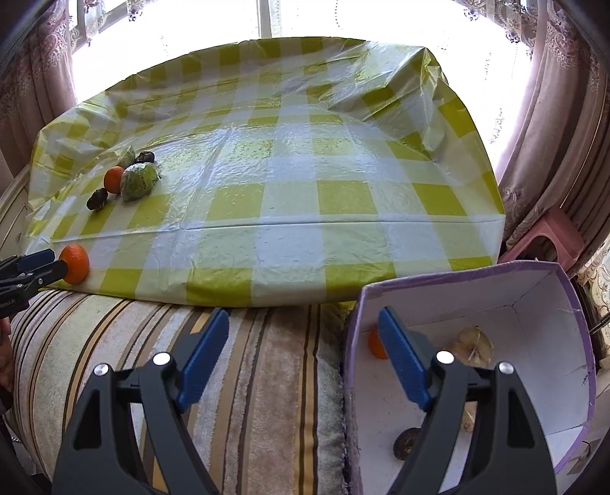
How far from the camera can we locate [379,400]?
0.20 m

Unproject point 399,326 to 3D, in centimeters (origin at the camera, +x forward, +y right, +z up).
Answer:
(9.1, 4.1, -3.2)

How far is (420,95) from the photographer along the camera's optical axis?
10.43 inches

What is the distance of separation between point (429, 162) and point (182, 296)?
0.34 meters

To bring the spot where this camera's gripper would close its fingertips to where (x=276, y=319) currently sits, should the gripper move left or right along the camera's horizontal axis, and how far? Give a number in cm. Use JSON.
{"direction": "left", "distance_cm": 2.4}

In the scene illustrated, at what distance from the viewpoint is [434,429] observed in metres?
0.04

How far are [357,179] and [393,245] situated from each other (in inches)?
3.78

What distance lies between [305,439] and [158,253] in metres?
0.20

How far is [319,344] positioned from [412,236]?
12.6 cm

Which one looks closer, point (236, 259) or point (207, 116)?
point (236, 259)

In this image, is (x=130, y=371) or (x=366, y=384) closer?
(x=130, y=371)

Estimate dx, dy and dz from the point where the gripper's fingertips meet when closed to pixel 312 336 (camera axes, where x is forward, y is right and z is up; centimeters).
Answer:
(5.6, 0.6, -3.4)

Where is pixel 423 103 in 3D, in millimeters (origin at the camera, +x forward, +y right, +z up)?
(262, 176, 216)

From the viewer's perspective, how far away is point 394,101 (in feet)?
1.00

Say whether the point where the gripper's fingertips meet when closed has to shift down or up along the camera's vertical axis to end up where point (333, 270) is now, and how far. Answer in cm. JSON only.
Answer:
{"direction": "up", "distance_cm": 2.1}

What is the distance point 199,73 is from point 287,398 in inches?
28.50

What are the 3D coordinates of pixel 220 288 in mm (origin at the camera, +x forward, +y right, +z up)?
(174, -66, -29)

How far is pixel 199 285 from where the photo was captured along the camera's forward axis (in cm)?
17.5

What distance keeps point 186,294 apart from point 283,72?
554 mm

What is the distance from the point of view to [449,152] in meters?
0.25

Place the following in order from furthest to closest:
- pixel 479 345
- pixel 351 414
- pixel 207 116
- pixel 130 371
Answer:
pixel 207 116
pixel 479 345
pixel 351 414
pixel 130 371

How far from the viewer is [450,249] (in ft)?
0.62

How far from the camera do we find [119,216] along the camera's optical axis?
234 millimetres

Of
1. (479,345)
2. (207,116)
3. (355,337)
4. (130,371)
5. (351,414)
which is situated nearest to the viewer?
(130,371)

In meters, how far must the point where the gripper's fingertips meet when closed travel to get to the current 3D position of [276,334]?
0.06

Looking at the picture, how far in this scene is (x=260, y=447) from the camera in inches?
3.90

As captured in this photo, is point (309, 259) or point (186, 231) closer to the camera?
point (309, 259)
